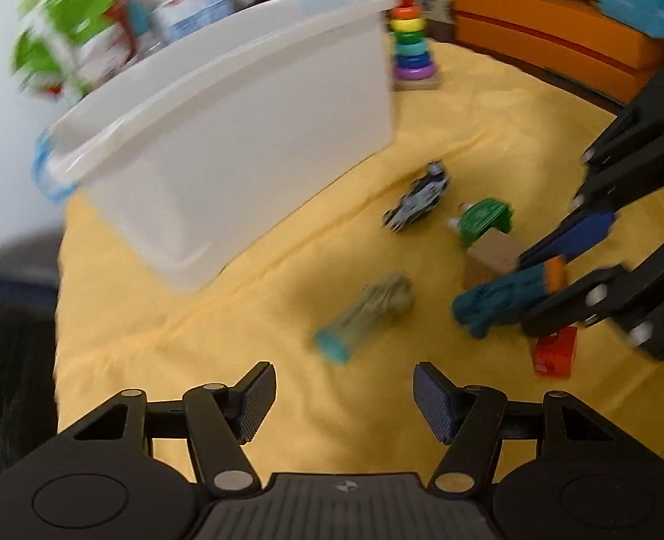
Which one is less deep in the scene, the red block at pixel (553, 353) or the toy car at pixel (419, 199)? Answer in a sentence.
Pretty sure it's the red block.

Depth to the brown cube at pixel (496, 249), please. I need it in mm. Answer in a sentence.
Its depth is about 186 mm.

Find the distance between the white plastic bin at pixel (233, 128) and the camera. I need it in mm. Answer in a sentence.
The camera is 210 mm from the white plastic bin at pixel (233, 128).

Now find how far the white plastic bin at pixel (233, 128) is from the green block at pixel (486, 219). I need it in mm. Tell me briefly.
Approximately 163 mm.

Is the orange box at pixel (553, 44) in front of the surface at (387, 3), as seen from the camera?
no

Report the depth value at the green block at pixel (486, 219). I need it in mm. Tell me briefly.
Maybe 214 mm.

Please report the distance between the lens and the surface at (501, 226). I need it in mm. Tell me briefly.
Estimated at 219 mm.

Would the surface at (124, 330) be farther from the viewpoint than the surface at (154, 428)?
yes

